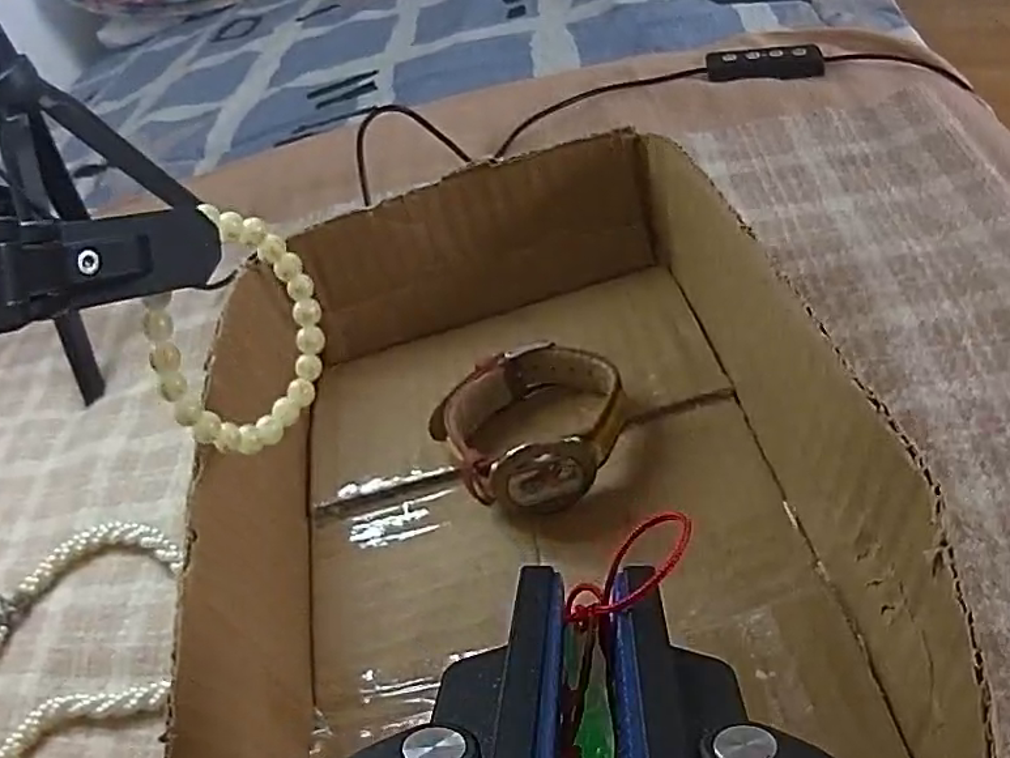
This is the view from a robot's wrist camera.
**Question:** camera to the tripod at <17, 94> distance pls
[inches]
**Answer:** 12.2 inches

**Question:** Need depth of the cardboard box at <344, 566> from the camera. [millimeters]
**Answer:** 248 millimeters

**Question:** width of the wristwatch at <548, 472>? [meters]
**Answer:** 0.062 meters

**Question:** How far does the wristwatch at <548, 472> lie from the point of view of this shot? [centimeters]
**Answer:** 24.0 centimeters

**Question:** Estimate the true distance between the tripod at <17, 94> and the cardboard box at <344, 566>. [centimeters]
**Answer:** 29.5 centimeters

